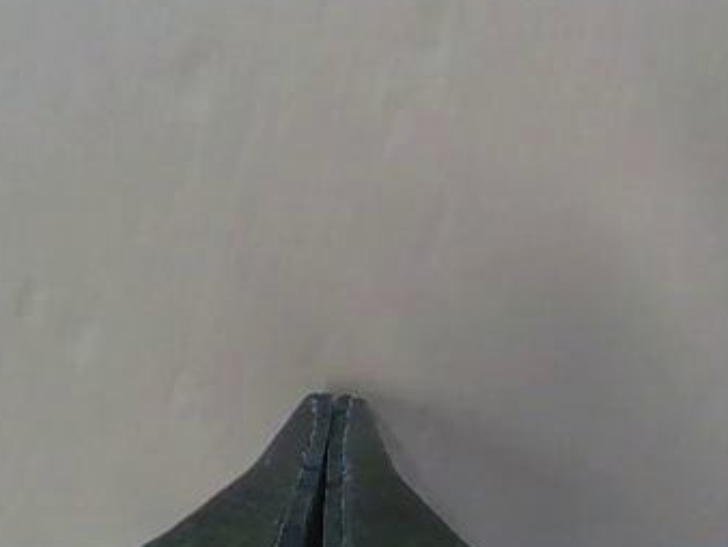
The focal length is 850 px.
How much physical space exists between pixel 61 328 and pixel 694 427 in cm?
16.8

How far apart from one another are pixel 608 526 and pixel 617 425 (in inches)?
1.08

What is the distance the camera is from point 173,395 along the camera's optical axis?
0.225 m

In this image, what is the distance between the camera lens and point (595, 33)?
20.8 centimetres

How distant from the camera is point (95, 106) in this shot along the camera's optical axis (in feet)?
0.713

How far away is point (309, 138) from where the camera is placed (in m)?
0.215

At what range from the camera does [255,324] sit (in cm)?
22.1

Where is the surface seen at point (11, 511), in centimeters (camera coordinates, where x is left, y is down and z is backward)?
(9.8, 6.6, -23.2)

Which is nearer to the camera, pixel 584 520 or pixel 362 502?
pixel 362 502

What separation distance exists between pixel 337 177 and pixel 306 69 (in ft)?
0.091

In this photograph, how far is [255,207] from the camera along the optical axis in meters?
0.218

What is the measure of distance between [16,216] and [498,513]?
0.489 ft

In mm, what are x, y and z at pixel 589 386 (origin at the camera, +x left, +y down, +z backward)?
(-58, 29, -217)

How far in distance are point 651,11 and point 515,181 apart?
5.2 cm

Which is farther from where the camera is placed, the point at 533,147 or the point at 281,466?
the point at 533,147

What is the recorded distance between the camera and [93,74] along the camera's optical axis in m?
0.217

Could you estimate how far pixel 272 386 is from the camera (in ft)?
0.728

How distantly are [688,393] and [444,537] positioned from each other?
0.152 meters

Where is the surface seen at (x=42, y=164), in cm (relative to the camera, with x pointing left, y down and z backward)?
(8.3, -2.8, -22.0)

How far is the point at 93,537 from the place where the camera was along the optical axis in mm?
231

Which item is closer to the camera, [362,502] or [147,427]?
[362,502]
